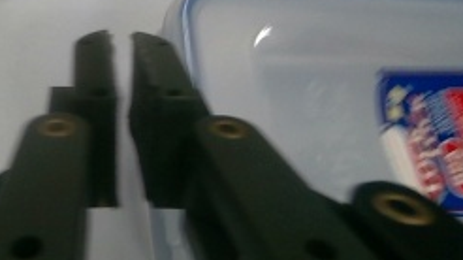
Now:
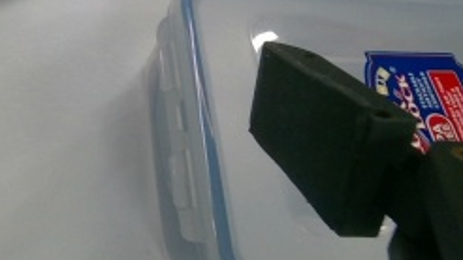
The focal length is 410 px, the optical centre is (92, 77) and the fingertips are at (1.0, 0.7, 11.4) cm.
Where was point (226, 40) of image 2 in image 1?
[227, 54]
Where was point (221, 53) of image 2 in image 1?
[220, 70]
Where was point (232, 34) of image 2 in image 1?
[233, 48]
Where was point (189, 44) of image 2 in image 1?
[185, 58]
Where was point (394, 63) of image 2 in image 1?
[411, 80]
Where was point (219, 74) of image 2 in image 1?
[216, 89]
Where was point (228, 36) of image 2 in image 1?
[229, 50]
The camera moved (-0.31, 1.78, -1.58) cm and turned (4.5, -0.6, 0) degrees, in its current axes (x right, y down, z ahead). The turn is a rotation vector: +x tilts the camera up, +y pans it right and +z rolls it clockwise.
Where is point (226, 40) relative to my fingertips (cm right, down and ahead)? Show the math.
Same point in image 1: (227, 54)
Lens distortion: small
With the camera's turn undone = (227, 54) rotated by (-4.5, 0.6, 0) degrees = (232, 86)
Parallax in y = 86 − 40 = 46 px
Pixels from centre = 86 − 77 = 9 px
Depth = (focal length × move down − pixels from centre × move ahead) ÷ parallax = (410 × 1.78 − 9 × (-1.58)) ÷ 46 = (729.8 − (-14.22)) ÷ 46 = 744.02 ÷ 46 = 16.2 cm
Right of the camera = (x − centre x) × depth ÷ focal length = (226 − 92) × 16.2 ÷ 410 = 5.3 cm
Down from the camera = (y − centre y) × depth ÷ focal length = (40 − 77) × 16.2 ÷ 410 = -1.5 cm
From the fingertips = (right, down, depth) − fingertips = (5.3, -1.5, 16.2) − (1.0, 0.7, 11.4) = (4.3, -2.2, 4.8) cm
Would closing now pinch that exact spot? no
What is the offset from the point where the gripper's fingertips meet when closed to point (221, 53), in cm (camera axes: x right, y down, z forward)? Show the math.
Same point in image 1: (220, 70)
Lens distortion: small
With the camera's turn undone = (220, 70) rotated by (-4.5, 0.6, 0) degrees = (225, 102)
Parallax in y = 102 − 53 = 49 px
Pixels from centre = 102 − 77 = 25 px
Depth = (focal length × move down − pixels from centre × move ahead) ÷ parallax = (410 × 1.78 − 25 × (-1.58)) ÷ 49 = (729.8 − (-39.5)) ÷ 49 = 769.3 ÷ 49 = 15.7 cm
Right of the camera = (x − centre x) × depth ÷ focal length = (221 − 92) × 15.7 ÷ 410 = 4.9 cm
Down from the camera = (y − centre y) × depth ÷ focal length = (53 − 77) × 15.7 ÷ 410 = -0.9 cm
From the fingertips = (right, down, depth) − fingertips = (4.9, -0.9, 15.7) − (1.0, 0.7, 11.4) = (3.9, -1.6, 4.3) cm
Would closing now pinch that exact spot? no
